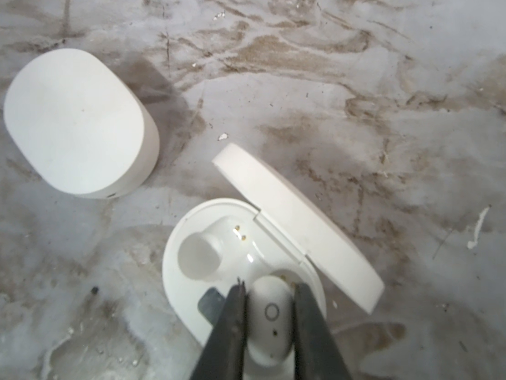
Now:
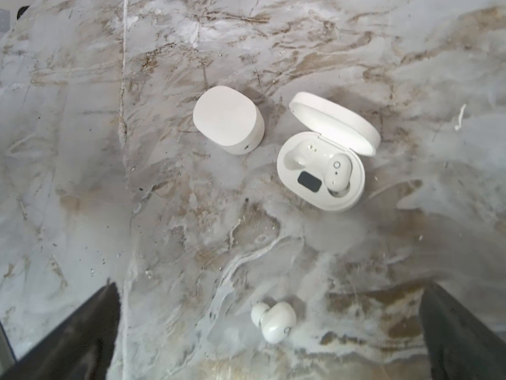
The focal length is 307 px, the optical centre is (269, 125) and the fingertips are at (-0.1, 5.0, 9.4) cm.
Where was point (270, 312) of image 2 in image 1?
out of view
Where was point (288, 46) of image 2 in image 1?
[232, 9]
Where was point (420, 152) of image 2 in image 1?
[411, 274]
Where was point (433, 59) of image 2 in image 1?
[454, 114]
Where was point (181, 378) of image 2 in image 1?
out of view
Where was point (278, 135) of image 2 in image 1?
[182, 172]
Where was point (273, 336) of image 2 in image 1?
out of view
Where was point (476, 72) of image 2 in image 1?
out of view
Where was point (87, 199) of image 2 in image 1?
out of view
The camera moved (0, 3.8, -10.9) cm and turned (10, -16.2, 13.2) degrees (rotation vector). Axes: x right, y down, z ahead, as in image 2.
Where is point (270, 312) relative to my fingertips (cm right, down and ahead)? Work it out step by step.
In image 1: out of view, so can't triangulate
Estimated depth ≈ 17.7 cm
Right of the camera ≈ 0.0 cm
Down from the camera ≈ 10.1 cm
Offset = (right, down, depth) − fingertips = (0.0, 10.1, 17.7) − (-0.1, 5.0, 9.4) = (0.1, 5.1, 8.3) cm
Is that point where the fingertips would close? no
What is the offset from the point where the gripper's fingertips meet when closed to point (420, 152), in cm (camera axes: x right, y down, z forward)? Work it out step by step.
In image 1: (411, 274)
Lens distortion: small
Corrected for the turn = (411, 274) rotated by (-10, 16.2, -13.2) degrees = (616, 330)
Parallax in x = 616 − 420 = 196 px
Pixels from centre = 616 − 269 = 347 px
Depth = (focal length × move right − pixels from centre × move ahead) / parallax = (307 × 0 − 347 × (-10.9)) / 196 = (0 − (-3782.3)) / 196 = 3782.3 / 196 = 19.3 cm
Right of the camera = (x − centre x) × depth / focal length = (420 − 269) × 19.3 / 307 = 9.5 cm
Down from the camera = (y − centre y) × depth / focal length = (152 − 125) × 19.3 / 307 = 1.7 cm
Offset = (right, down, depth) − fingertips = (9.5, 1.7, 19.3) − (-0.1, 5.0, 9.4) = (9.6, -3.3, 9.9) cm
Is that point where the fingertips would close? no
